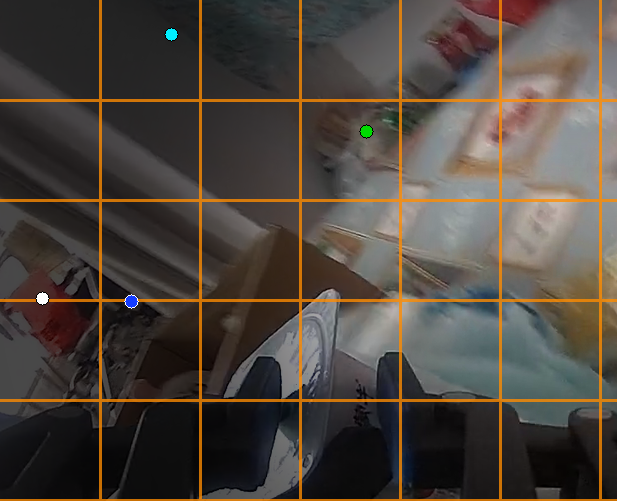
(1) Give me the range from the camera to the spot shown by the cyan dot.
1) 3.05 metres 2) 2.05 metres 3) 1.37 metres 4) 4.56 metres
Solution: 2) 2.05 metres
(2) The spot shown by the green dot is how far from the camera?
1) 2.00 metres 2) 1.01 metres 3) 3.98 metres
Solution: 1) 2.00 metres
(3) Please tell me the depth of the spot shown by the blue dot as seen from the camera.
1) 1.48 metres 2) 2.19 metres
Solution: 2) 2.19 metres
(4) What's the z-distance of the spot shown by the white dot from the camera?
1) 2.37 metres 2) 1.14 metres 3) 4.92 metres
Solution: 1) 2.37 metres
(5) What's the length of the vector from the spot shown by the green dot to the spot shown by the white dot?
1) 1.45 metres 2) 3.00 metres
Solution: 1) 1.45 metres
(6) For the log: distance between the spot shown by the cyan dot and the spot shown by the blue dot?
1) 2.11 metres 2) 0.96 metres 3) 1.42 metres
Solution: 2) 0.96 metres
